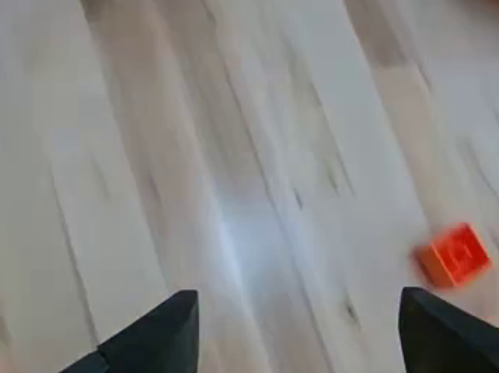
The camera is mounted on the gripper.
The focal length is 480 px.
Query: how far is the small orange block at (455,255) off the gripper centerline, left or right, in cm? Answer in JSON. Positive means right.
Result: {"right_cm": 11.6}
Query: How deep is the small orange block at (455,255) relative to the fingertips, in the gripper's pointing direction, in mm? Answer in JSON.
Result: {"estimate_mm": 177}
